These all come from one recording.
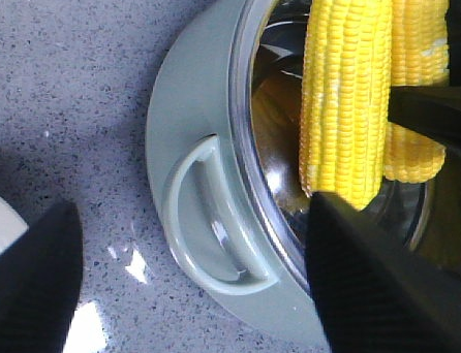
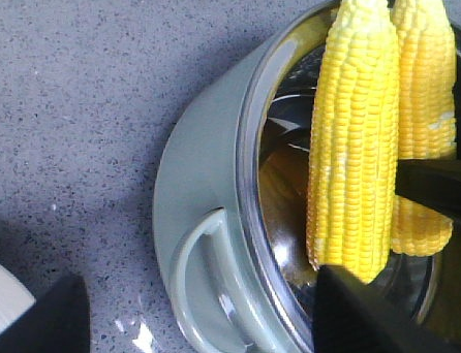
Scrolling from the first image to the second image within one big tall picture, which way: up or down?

up

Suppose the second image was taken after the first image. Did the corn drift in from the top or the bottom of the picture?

the top

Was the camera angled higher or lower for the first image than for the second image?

lower

